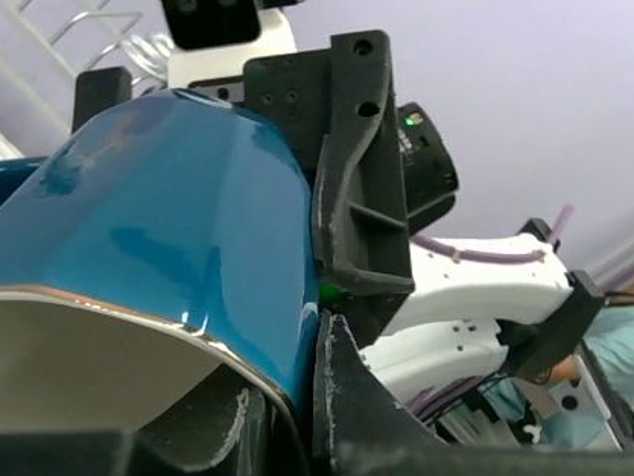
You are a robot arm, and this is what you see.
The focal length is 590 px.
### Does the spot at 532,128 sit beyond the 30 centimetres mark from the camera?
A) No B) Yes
B

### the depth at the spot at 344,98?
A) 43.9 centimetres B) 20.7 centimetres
B

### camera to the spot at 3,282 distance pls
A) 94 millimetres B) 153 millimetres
A

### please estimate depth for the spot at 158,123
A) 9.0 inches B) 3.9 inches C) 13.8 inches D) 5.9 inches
D

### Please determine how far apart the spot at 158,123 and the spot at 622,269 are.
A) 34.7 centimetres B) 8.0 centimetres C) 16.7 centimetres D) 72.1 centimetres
D

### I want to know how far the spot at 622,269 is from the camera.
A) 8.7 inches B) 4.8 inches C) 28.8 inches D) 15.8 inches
C

